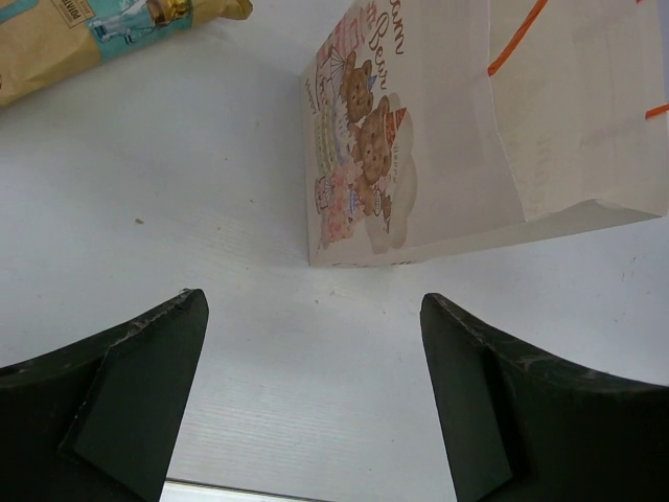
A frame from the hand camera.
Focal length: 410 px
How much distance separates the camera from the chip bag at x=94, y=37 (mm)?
About 315 mm from the camera.

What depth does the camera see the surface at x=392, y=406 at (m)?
It's roughly 0.449 m from the lens.

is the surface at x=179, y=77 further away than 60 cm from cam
no

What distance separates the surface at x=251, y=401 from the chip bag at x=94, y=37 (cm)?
About 33.6 cm.

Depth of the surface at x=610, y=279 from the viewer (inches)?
24.0 in or so.

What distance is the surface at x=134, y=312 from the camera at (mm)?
That's 361 mm.

